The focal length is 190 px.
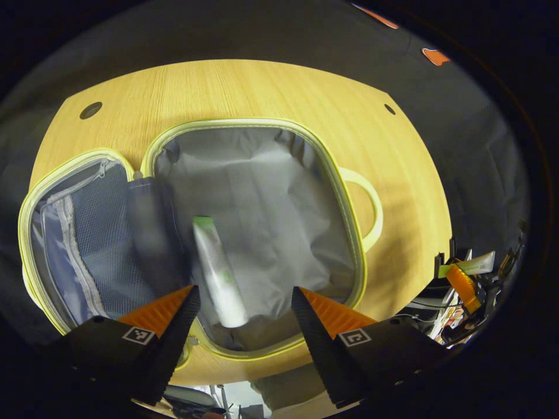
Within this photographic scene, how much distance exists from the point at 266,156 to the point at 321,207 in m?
0.114

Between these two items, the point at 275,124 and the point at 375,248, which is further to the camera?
the point at 375,248

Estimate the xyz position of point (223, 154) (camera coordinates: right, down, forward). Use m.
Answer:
(-0.073, -0.086, 0.235)

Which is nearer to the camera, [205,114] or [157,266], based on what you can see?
[157,266]

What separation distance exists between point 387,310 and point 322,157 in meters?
0.400

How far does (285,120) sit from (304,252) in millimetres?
209

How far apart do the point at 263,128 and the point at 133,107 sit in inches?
9.99

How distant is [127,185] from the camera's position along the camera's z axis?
0.446 ft

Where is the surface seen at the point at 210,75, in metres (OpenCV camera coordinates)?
(-0.127, -0.327, 0.279)

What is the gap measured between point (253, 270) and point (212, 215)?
0.315 ft

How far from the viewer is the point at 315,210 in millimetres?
264

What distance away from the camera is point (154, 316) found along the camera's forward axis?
0.075 m

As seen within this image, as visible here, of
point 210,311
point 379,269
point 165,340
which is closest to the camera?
point 165,340

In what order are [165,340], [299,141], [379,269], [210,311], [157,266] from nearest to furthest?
[165,340] → [157,266] → [210,311] → [299,141] → [379,269]

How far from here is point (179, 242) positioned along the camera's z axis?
188 mm

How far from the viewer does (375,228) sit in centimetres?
33.2

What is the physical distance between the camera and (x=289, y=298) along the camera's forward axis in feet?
0.772

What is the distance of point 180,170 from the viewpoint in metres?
0.215

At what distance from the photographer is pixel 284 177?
27.0 cm

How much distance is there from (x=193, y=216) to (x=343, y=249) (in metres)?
0.201

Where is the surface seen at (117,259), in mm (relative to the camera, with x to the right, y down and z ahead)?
(-171, 63, 137)

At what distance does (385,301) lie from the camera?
0.318 m

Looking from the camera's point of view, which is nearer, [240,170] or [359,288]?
[359,288]
